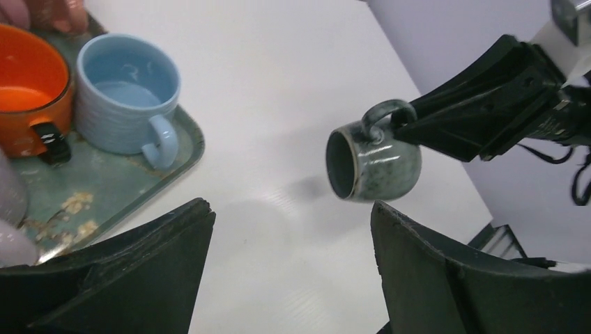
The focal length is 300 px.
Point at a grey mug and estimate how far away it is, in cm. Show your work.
Position in the image: (374, 163)
Endpoints: (325, 157), (418, 146)
Apparent size = sqrt((418 - 325)**2 + (157 - 146)**2) = 94 px
Actual size ~ 10.2 cm
Distance = focal length * actual size / apparent size = 300 * 10.2 / 94 = 32.6 cm
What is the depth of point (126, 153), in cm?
33.4
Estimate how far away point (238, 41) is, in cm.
52.2
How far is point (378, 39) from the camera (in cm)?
82.0
